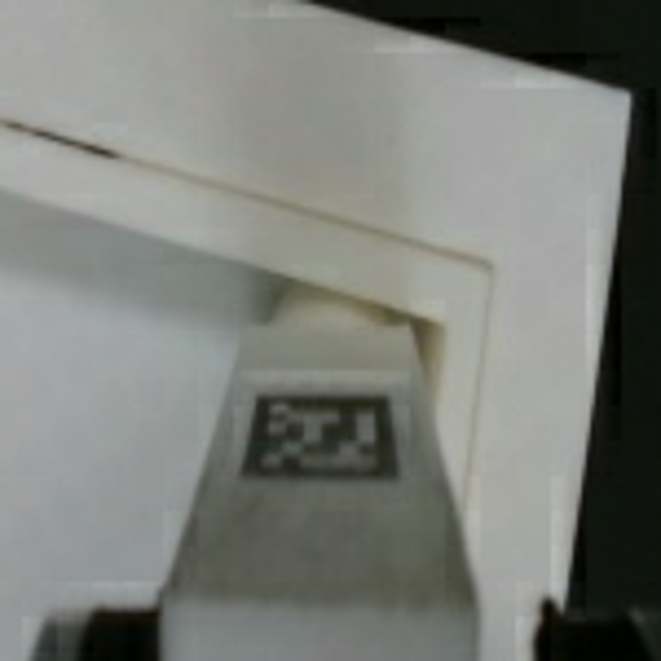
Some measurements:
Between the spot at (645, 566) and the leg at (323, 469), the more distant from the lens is the spot at (645, 566).
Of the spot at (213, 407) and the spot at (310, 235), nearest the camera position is the spot at (310, 235).
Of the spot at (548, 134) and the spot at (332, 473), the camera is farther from the spot at (548, 134).
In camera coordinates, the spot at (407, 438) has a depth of 0.085 m.
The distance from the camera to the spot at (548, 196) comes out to 0.125 m.
